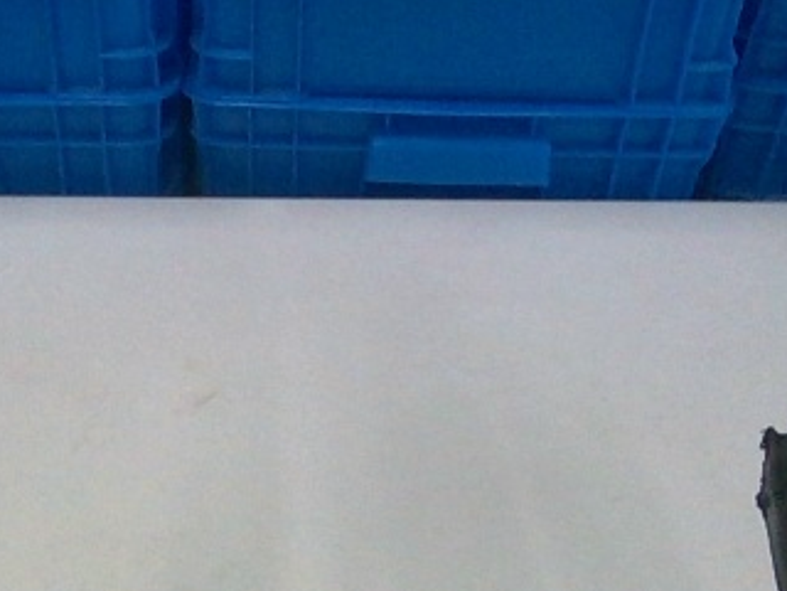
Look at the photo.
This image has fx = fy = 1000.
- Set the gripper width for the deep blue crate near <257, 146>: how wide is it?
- About 55 millimetres
